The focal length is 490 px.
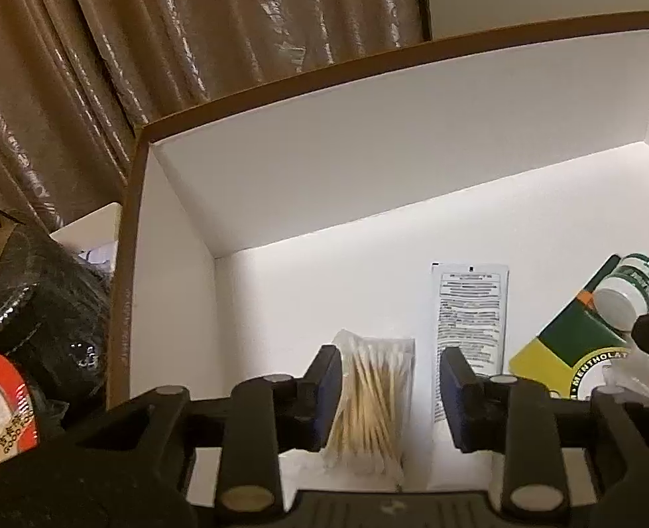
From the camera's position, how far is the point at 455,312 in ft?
0.857

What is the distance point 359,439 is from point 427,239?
0.464 feet

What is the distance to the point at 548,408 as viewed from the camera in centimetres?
8.5

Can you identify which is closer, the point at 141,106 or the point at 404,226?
the point at 404,226

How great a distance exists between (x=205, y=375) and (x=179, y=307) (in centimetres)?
3.7

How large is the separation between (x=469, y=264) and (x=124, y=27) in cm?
107.5

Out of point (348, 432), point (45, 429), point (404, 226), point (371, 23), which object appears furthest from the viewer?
point (371, 23)

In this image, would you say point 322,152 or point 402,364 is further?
point 322,152

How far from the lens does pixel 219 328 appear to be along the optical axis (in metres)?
0.297

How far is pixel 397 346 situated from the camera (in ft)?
0.834

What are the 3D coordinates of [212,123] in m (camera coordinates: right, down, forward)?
(-0.061, -0.074, 0.253)

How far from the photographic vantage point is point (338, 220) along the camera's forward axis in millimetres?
327

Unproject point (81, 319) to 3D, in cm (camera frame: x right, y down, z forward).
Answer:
(-14.4, 3.3, 26.5)

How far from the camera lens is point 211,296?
303mm

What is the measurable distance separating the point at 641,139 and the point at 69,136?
1302 mm

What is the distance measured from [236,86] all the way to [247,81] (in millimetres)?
35

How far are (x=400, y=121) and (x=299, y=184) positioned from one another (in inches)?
2.80

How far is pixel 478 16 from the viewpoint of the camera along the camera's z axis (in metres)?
0.864

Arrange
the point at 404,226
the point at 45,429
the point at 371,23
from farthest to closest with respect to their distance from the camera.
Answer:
1. the point at 371,23
2. the point at 404,226
3. the point at 45,429

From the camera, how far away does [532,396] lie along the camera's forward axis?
3.54 inches

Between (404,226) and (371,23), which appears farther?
(371,23)

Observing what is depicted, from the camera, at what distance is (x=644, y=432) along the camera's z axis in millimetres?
75

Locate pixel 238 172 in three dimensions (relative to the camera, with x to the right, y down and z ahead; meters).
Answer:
(-0.050, -0.053, 0.281)
